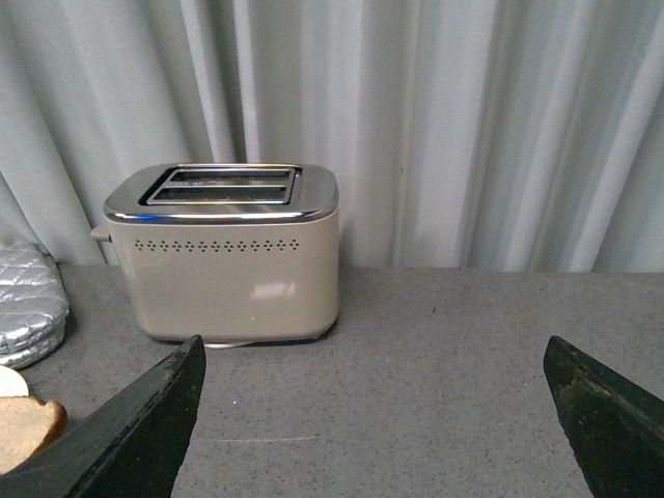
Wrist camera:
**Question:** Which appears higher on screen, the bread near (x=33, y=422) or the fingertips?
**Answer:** The fingertips.

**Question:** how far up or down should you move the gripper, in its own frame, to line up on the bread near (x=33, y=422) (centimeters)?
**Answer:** 23.0 cm down.

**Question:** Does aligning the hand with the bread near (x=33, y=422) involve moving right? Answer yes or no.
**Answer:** No.

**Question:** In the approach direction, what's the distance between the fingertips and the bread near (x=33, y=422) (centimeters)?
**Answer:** 15.3 cm.

